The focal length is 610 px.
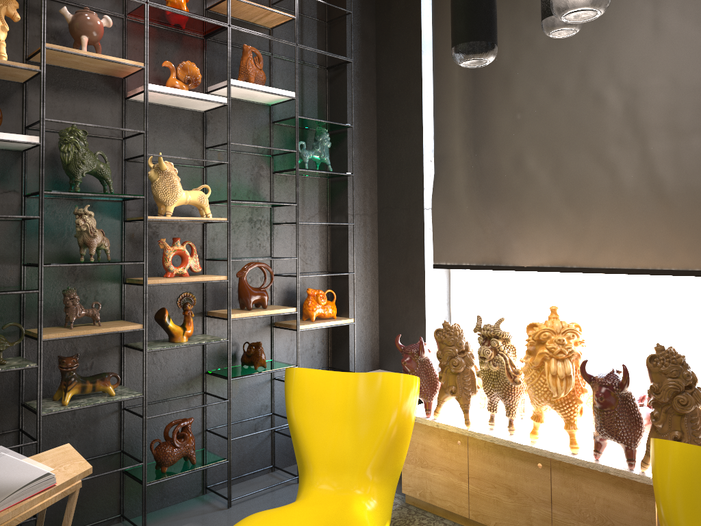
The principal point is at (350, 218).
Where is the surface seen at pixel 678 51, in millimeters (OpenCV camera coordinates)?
(1614, -828, 2984)

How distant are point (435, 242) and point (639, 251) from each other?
1.32 meters

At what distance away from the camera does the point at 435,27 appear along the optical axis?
4.09 m

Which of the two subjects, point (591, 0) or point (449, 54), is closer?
point (449, 54)

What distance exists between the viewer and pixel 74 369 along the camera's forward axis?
2911 millimetres

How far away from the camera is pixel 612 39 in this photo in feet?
10.6

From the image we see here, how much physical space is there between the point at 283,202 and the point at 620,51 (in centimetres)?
207

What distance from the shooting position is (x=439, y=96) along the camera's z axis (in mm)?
4051

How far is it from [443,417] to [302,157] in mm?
1832

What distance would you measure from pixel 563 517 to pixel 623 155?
1793 mm

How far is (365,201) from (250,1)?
155 centimetres

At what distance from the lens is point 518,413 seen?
3360mm

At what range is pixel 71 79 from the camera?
10.3 feet

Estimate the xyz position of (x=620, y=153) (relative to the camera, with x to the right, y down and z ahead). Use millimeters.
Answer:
(1416, -346, 3175)

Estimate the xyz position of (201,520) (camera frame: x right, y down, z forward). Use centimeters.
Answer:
(-80, 162, 324)

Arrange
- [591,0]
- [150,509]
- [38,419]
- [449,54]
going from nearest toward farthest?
[38,419]
[150,509]
[449,54]
[591,0]

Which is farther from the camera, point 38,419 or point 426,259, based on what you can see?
point 426,259

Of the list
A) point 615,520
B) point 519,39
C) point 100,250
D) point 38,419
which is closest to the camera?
point 615,520

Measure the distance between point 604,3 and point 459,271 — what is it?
2481cm

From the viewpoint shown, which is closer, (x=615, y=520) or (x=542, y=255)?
(x=615, y=520)

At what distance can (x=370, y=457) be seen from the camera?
265cm

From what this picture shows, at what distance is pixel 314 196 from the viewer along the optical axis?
14.0ft

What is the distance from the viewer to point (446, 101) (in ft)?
13.1
